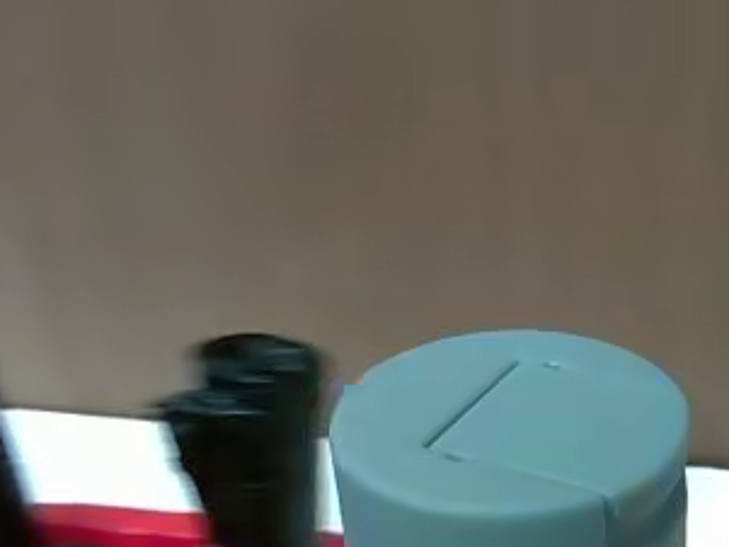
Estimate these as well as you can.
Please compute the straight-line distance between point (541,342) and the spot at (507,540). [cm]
~3.9cm

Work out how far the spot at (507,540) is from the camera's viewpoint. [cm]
~10.1cm

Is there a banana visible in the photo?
No, there is no banana visible in the photo.

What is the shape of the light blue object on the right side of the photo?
The light blue object is cylindrical.

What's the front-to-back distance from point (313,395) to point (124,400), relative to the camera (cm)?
~29.2cm

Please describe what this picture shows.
The picture shows a light blue object with a grooved top in the foreground, a blurry black object to its left, and a white and red surface before a plain brownish background.

